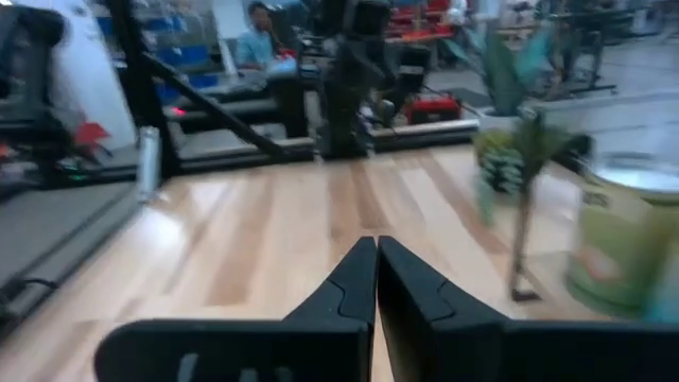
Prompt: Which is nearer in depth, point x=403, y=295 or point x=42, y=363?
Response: point x=403, y=295

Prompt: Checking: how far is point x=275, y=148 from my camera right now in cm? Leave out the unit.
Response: 73.8

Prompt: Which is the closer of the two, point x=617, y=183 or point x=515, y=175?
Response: point x=617, y=183

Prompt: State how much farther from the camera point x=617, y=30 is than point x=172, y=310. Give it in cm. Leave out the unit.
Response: 226.4

